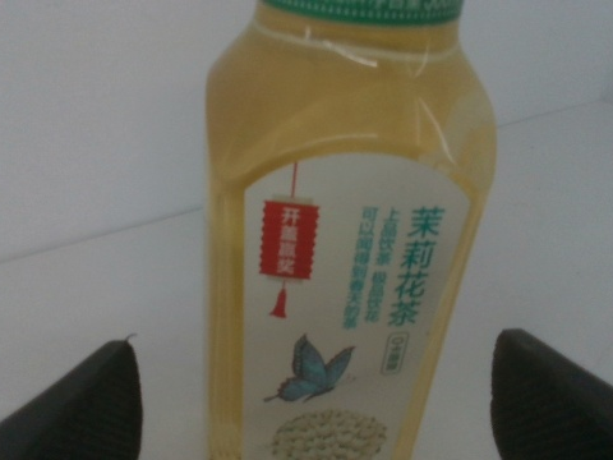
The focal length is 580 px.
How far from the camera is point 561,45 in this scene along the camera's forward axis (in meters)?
0.46

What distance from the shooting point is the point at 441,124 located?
0.42m

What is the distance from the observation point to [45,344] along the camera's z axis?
0.23 m

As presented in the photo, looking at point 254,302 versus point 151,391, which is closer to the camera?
point 254,302

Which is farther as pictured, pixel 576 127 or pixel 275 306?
pixel 576 127

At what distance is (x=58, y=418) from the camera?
0.09 m

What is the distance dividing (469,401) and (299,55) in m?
0.20

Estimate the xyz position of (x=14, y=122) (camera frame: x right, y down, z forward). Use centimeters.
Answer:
(-12.5, -4.6, 24.7)

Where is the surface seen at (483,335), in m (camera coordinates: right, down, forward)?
(0.079, 0.047, 0.260)

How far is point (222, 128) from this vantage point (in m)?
0.31

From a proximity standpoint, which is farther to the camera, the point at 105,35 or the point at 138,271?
the point at 138,271

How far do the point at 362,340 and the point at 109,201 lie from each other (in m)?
0.21

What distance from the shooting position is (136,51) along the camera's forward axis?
10.31 inches

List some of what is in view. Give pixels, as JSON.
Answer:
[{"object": "tea bottle", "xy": [353, 256]}]

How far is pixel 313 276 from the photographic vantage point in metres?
0.12

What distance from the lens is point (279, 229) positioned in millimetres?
111

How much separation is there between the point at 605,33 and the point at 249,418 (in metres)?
0.48

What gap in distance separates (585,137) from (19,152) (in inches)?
16.00
